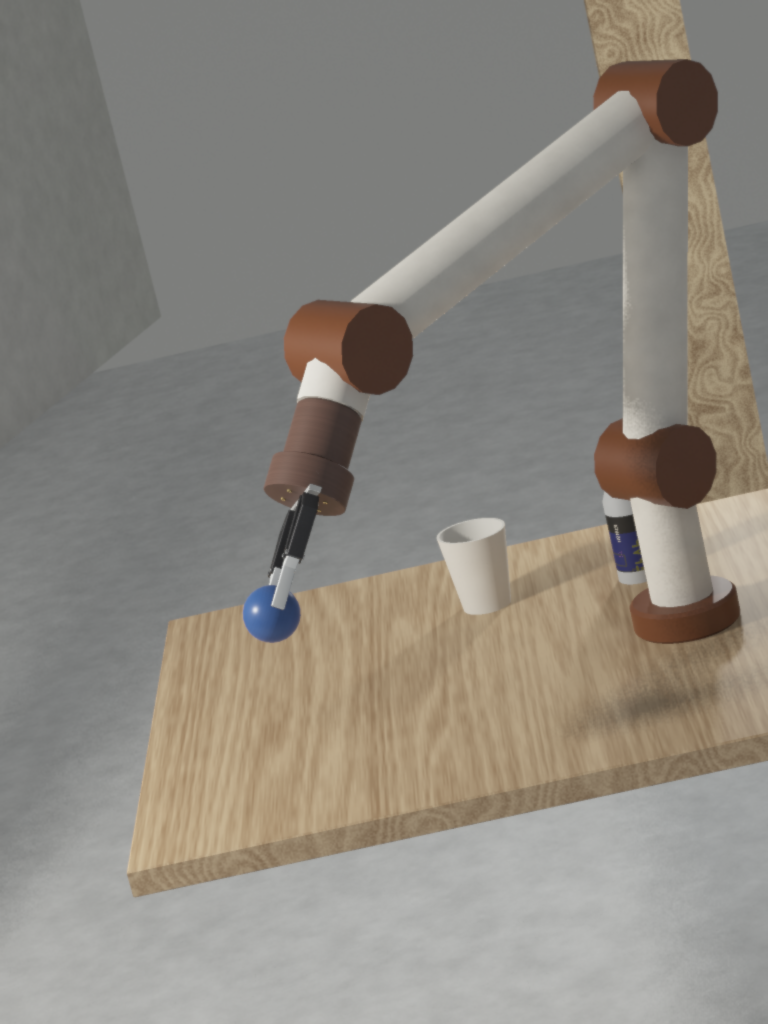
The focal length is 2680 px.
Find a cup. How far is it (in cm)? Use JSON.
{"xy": [478, 563], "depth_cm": 312.5}
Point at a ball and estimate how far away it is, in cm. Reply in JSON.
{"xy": [269, 616], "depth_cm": 260.1}
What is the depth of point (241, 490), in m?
6.181
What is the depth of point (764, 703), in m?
2.718
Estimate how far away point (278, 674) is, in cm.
311.6
